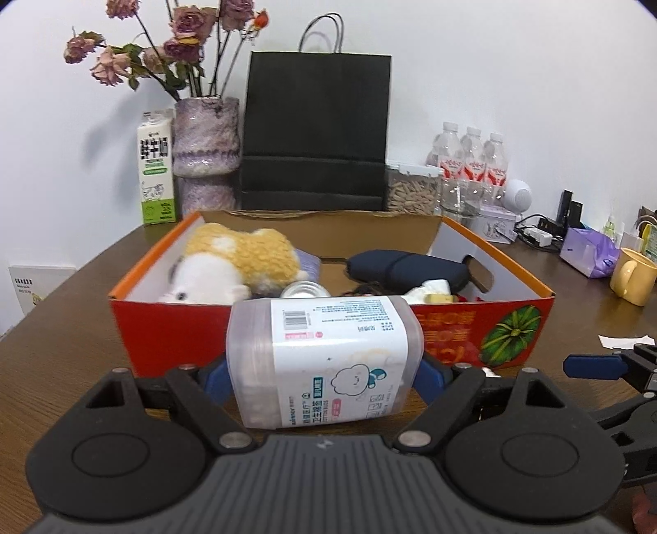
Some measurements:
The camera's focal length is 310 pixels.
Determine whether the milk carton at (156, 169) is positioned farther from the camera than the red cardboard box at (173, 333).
Yes.
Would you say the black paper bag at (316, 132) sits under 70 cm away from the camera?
Yes.
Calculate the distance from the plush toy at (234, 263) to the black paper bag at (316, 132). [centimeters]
About 36 cm.
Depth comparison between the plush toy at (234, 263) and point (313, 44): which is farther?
Point (313, 44).
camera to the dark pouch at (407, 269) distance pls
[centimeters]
About 31 cm.
